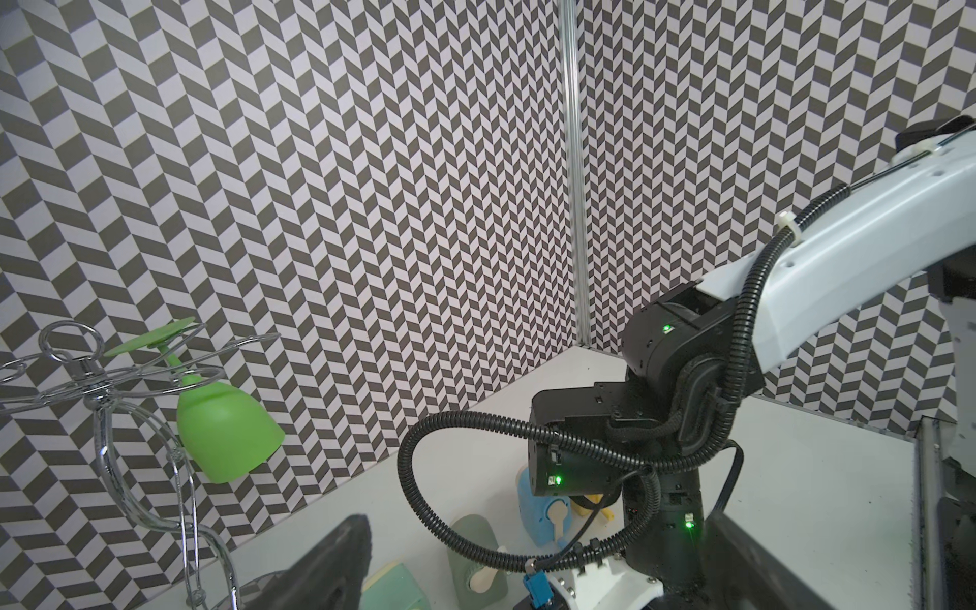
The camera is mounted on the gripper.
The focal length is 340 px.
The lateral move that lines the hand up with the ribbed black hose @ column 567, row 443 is 3.2 cm to the right.
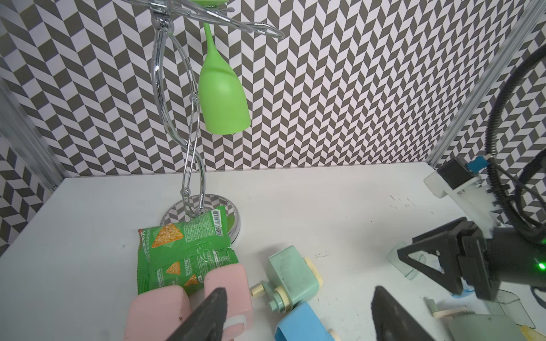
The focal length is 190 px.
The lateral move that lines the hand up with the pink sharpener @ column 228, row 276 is 8.2 cm to the left.
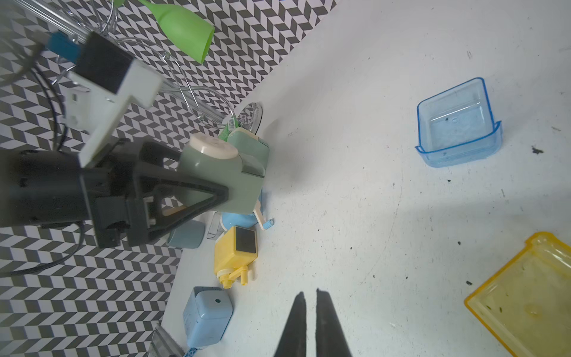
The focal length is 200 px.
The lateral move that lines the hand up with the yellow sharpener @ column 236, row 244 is 9.6 cm to the left.
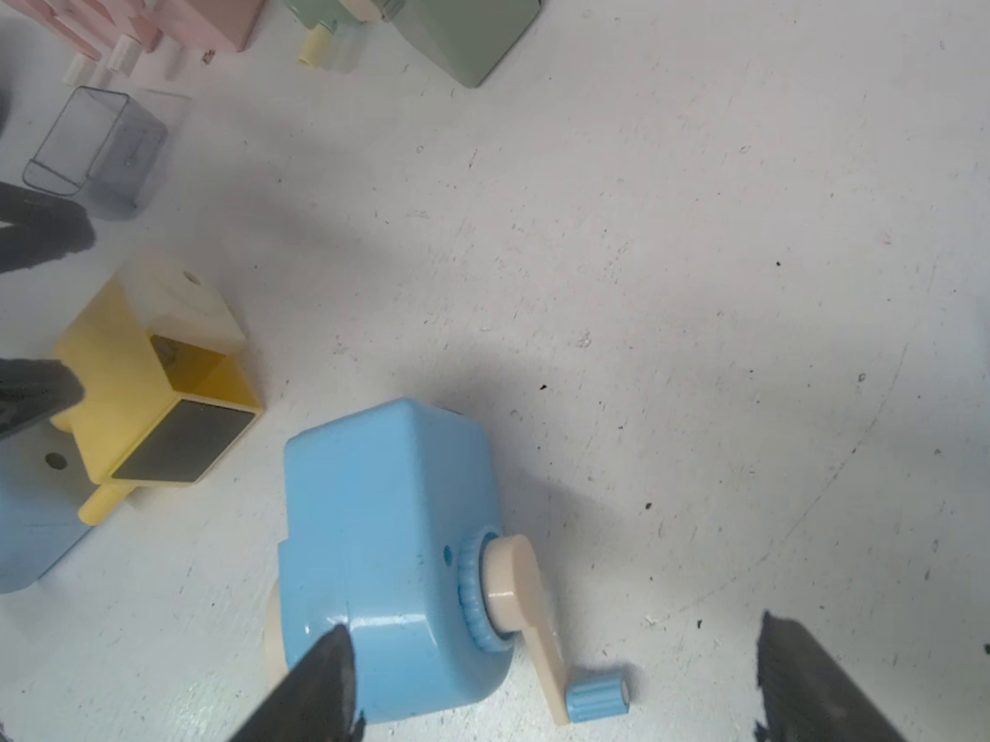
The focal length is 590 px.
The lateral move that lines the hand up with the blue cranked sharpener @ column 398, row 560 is 3.4 cm to the left.
